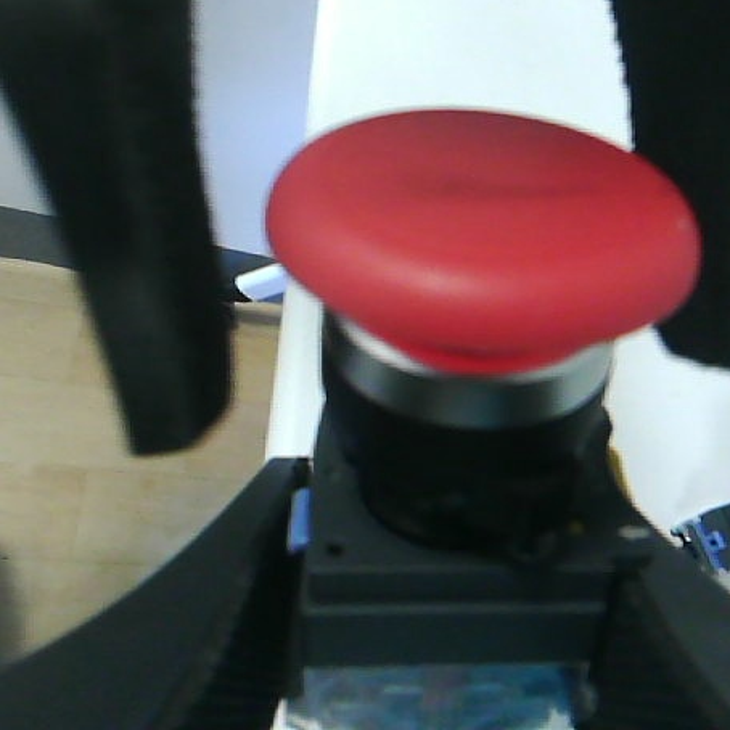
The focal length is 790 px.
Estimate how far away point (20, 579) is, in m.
0.989
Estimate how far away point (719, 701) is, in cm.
6.0
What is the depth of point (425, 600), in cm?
8.1
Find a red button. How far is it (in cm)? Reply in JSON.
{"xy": [497, 243], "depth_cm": 5.8}
